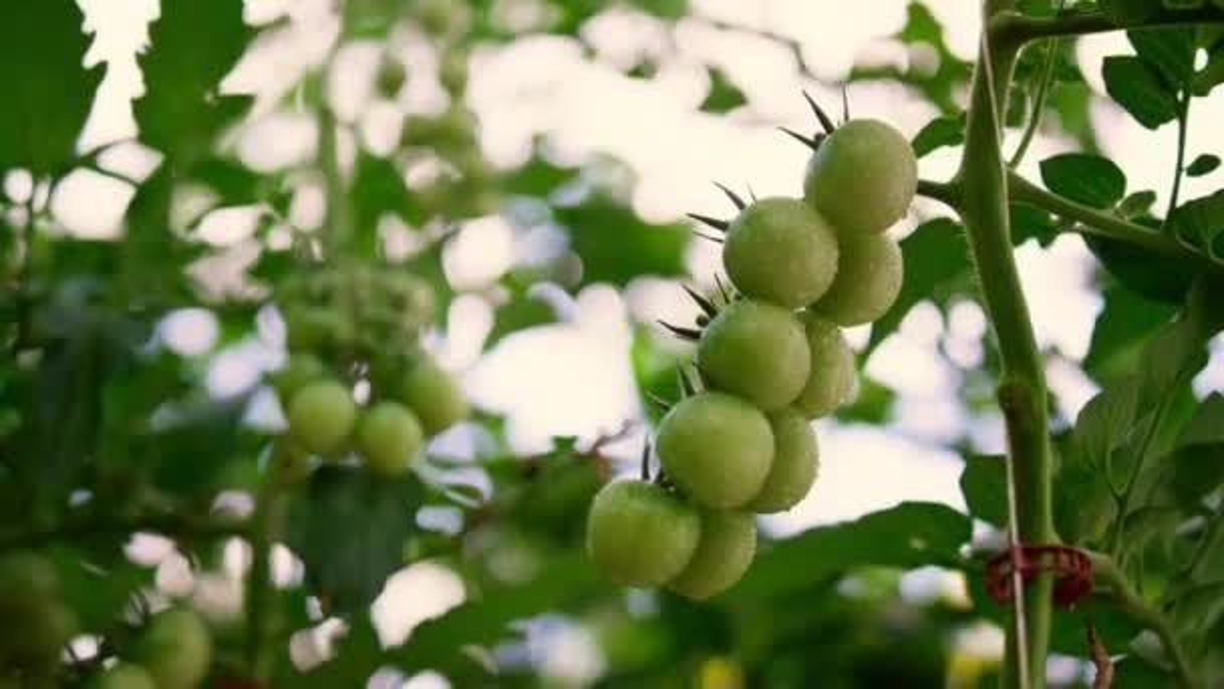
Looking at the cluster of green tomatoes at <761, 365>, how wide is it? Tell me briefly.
Around 43 millimeters across.
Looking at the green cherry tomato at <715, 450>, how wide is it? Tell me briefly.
Around 28 millimeters across.
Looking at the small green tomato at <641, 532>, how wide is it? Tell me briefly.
Around 26 millimeters across.
